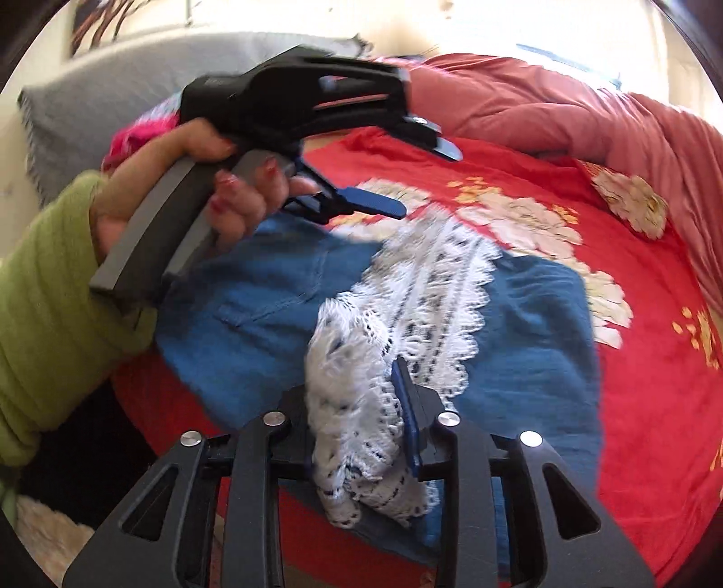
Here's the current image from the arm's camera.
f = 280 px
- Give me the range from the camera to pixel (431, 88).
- 0.481 meters
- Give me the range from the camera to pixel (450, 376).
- 0.129 meters
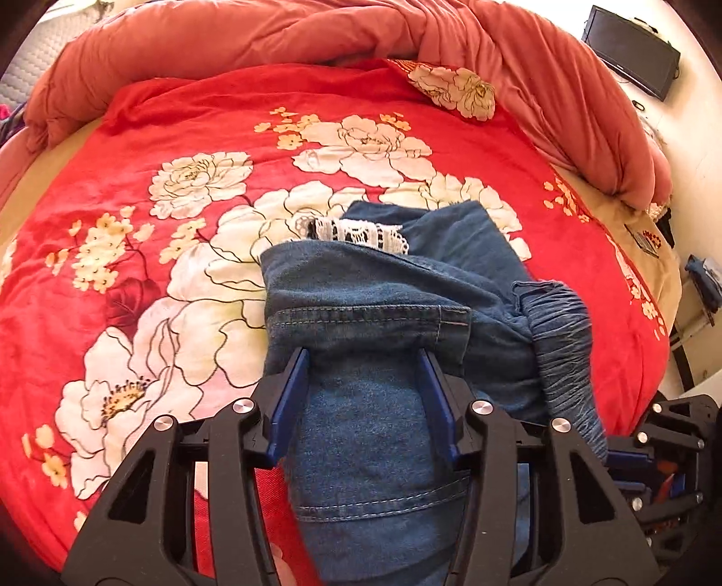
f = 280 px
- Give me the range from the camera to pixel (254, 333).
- 0.144 meters
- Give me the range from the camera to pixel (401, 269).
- 0.132 meters
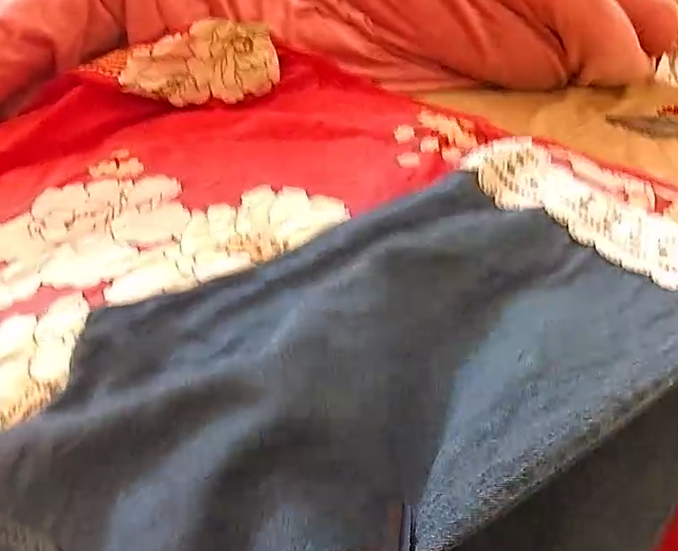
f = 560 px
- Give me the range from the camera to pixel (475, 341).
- 0.212 meters
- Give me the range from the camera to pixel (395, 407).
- 0.184 meters
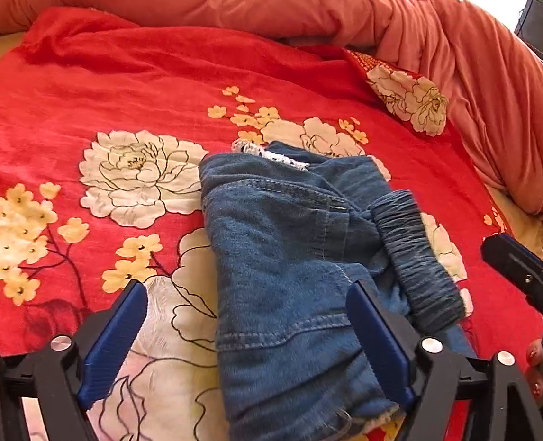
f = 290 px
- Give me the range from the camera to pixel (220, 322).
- 0.126 meters
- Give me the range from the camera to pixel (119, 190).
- 0.193 meters
